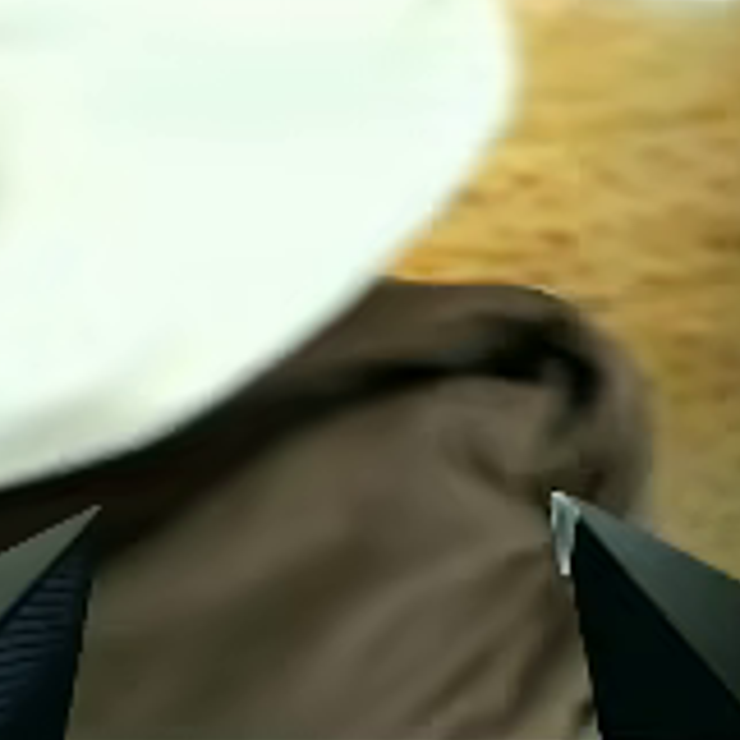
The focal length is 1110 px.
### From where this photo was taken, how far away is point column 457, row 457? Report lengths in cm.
Depth: 36.5 cm.

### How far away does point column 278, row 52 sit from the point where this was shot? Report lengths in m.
0.303 m from the camera.

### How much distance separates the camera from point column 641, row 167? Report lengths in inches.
13.6 in.

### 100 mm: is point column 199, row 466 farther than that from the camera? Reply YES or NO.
YES.

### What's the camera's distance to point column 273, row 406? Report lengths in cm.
It's 34.0 cm away.

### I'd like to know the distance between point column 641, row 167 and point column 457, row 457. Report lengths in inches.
My estimate is 4.3 in.

